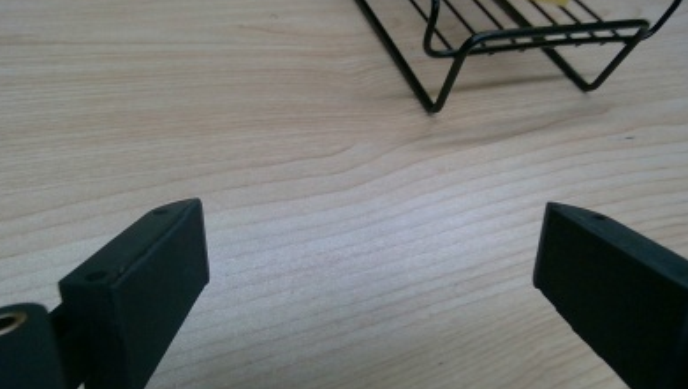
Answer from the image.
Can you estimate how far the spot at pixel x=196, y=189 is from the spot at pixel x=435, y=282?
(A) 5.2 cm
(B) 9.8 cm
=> B
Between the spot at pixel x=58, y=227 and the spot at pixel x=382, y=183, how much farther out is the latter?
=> 3.5 cm
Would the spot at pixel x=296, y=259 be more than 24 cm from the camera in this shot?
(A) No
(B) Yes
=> A
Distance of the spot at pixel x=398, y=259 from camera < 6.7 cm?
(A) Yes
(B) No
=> B
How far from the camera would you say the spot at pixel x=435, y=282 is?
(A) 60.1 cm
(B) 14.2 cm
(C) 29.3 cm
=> B
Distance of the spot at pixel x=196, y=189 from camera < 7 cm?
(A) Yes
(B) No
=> B
